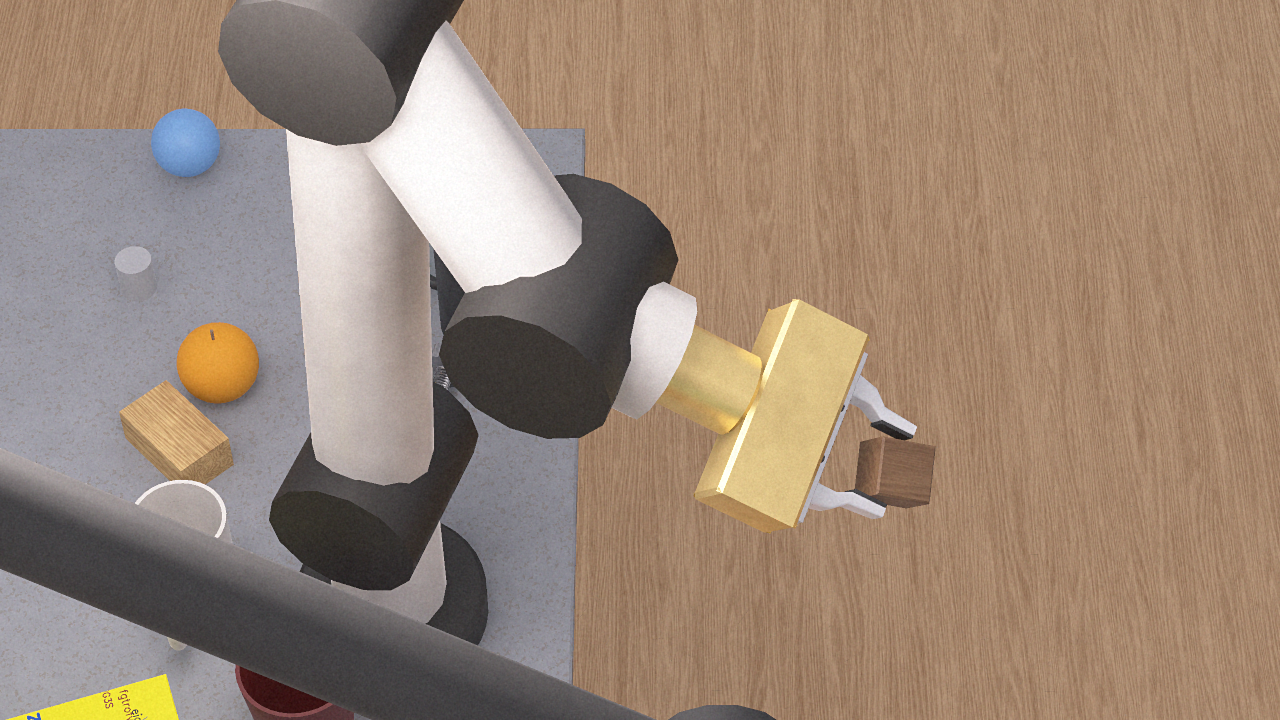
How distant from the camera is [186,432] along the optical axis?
212.2 cm

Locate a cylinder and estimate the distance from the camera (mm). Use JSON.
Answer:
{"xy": [135, 273], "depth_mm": 2222}

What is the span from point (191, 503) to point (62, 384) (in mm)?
229

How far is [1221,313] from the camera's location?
3271 mm

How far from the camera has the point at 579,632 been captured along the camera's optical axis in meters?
2.997

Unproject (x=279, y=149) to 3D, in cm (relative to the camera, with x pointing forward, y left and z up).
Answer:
(235.2, 30.4, 17.8)

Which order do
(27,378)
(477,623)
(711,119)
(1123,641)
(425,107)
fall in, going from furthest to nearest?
1. (711,119)
2. (1123,641)
3. (27,378)
4. (477,623)
5. (425,107)

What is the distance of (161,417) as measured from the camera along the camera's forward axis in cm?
213.1

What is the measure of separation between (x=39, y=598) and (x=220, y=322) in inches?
10.21

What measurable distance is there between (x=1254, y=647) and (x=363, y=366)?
150.9 centimetres

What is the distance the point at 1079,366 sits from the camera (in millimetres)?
3223

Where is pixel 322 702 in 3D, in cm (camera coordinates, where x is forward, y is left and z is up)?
(199.2, 22.7, -24.5)

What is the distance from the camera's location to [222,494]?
2.127 metres

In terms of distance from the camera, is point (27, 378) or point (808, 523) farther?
point (808, 523)

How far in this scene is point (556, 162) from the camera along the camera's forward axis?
2.341 metres

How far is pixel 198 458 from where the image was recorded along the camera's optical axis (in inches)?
82.91

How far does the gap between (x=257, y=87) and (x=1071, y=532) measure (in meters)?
1.707

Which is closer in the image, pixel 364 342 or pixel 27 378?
pixel 364 342
